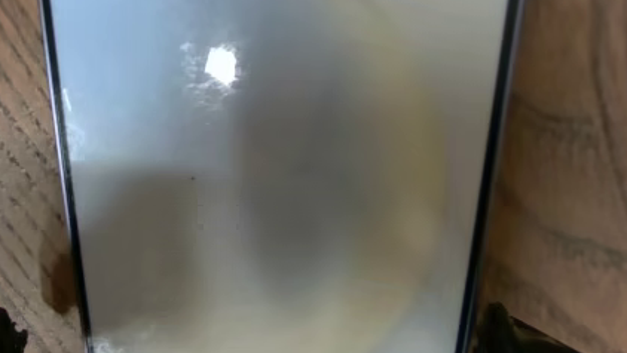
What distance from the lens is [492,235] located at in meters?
0.100

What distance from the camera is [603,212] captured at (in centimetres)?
9.9

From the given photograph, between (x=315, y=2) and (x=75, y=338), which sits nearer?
(x=315, y=2)

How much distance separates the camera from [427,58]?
0.256 feet

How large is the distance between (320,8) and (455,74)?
0.024 metres

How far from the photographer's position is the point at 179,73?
7.4 cm

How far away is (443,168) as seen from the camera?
3.31 inches

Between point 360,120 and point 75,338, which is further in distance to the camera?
point 75,338

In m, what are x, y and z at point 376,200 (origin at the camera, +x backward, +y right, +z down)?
(-0.084, 0.010, 0.004)

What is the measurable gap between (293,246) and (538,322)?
0.189 ft

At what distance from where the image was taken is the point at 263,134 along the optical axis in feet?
0.258

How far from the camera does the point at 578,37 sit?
8.8 cm

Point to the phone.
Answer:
(266, 152)

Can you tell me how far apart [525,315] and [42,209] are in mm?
103

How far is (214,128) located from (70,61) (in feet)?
0.083

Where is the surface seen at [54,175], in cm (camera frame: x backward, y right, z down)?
(-9.2, -5.2, 0.0)

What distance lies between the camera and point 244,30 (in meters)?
0.073
